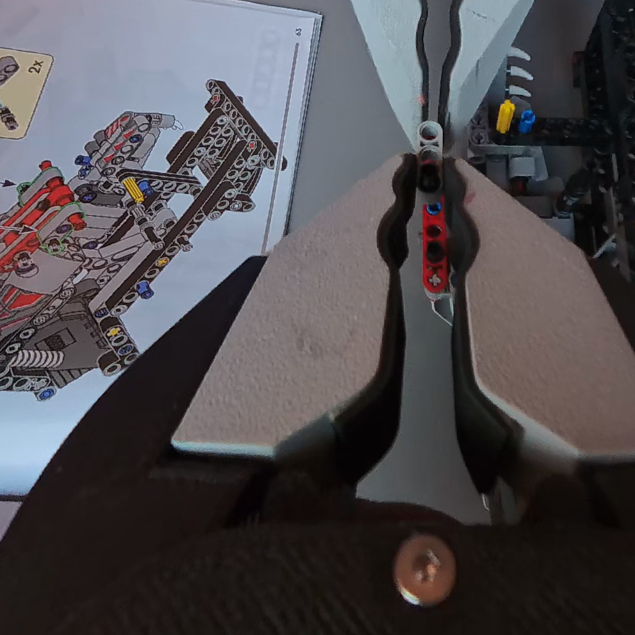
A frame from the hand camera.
**Looking at this photo, what's the depth of pixel (541, 73) (centimetres)? Format: JSON**
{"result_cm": 20.8}

**Say the depth of pixel (531, 174). Use centimetres. Format: JSON**
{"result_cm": 17.1}

**Does the camera see pixel (75, 241) at a greater distance than pixel (468, 322)? Format: JSON**
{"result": true}

**Find the distance between pixel (620, 404) and pixel (541, 73). Use centimetres. Format: JSON**
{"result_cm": 19.9}

**Which one is closer to the lens, pixel (583, 182) or pixel (546, 114), in this image? Format: JSON**
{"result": "pixel (583, 182)"}

**What's the depth of pixel (620, 404) in this frame (centimetres)? Format: JSON**
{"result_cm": 6.6}

